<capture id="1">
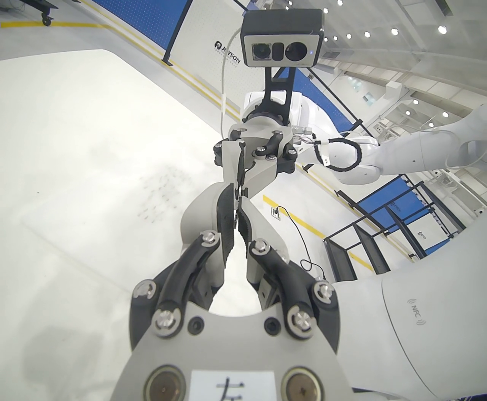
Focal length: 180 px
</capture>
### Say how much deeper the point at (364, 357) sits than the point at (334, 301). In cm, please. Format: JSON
{"result_cm": 19.5}

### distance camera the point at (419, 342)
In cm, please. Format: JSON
{"result_cm": 22.5}

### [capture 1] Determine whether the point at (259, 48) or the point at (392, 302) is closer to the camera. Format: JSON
{"result": "point at (259, 48)"}

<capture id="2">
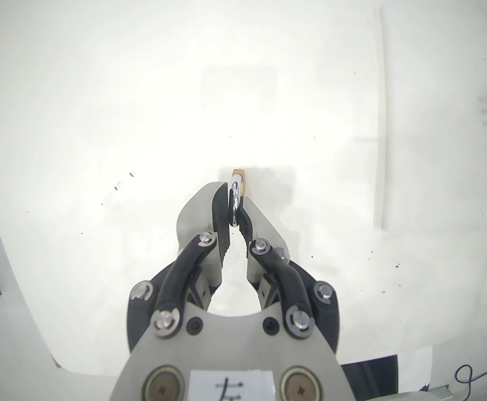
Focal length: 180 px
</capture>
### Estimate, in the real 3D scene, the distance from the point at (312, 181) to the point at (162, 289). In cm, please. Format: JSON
{"result_cm": 14.9}

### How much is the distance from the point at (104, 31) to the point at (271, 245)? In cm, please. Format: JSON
{"result_cm": 26.6}

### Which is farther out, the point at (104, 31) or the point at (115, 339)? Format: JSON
{"result": "point at (115, 339)"}

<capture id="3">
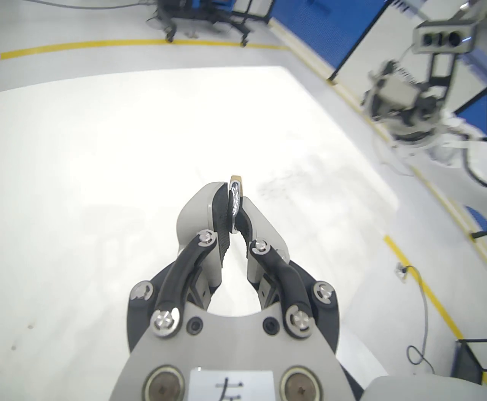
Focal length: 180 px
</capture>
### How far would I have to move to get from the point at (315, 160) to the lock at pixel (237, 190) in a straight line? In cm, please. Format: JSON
{"result_cm": 36.7}

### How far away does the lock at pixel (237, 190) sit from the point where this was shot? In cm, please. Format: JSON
{"result_cm": 13.3}

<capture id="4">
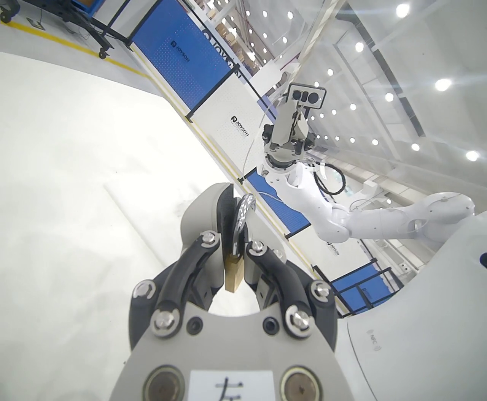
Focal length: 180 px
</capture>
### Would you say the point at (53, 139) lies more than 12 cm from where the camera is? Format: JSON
{"result": true}

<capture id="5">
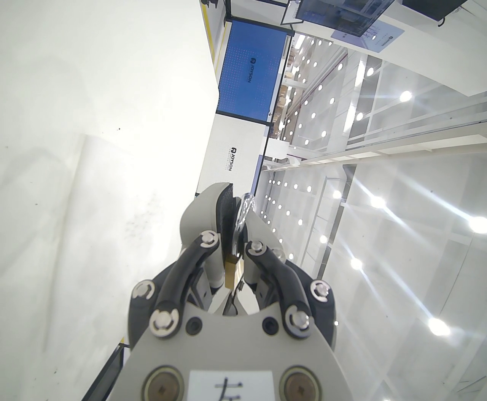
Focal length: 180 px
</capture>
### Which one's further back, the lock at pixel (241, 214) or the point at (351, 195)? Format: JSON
{"result": "point at (351, 195)"}

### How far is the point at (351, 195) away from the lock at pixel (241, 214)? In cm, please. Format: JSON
{"result_cm": 509.2}

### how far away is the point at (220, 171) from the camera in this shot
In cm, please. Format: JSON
{"result_cm": 304.1}

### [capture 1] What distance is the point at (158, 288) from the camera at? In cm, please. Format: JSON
{"result_cm": 7.3}

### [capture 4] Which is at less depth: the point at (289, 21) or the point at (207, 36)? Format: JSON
{"result": "point at (207, 36)"}

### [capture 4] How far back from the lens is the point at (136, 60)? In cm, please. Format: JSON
{"result_cm": 259.4}

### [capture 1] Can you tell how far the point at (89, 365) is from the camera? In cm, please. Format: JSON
{"result_cm": 14.9}

